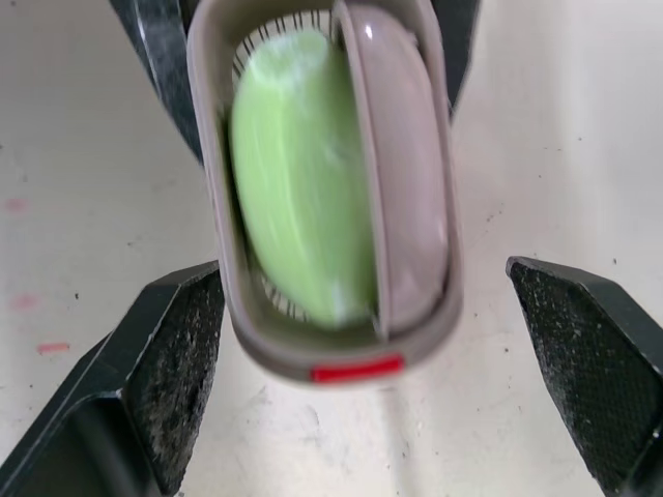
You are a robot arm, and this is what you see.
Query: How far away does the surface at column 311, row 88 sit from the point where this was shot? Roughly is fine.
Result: Maybe 0.06 metres.
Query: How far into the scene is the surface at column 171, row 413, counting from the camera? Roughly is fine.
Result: It's 0.07 metres away.
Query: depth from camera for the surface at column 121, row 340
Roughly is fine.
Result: I'd say 0.06 metres.
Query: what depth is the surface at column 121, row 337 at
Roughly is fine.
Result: Maybe 0.06 metres.
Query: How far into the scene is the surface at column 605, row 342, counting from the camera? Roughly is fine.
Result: That's 0.07 metres.
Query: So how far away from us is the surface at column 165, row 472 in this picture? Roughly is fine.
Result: 0.07 metres.
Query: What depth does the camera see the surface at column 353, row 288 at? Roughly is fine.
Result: Depth: 0.07 metres.
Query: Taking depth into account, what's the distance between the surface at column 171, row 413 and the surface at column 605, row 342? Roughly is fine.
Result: Best guess: 0.07 metres.
